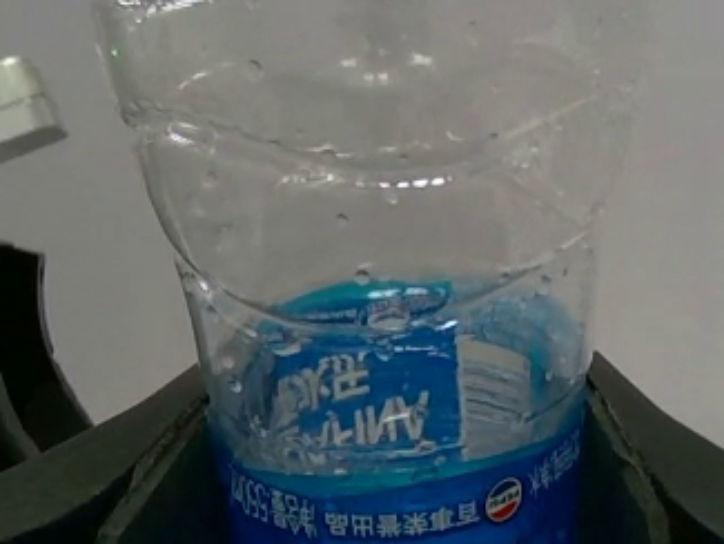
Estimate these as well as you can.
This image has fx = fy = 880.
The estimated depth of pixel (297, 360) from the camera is 4.2 inches.
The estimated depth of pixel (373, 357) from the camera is 4.1 inches.
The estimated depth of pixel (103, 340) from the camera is 26.3 inches.
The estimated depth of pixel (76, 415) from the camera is 13.6 inches.
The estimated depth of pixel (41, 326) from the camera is 13.6 inches.
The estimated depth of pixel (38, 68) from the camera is 23.1 inches.
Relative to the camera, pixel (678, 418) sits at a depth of 23.9 inches.
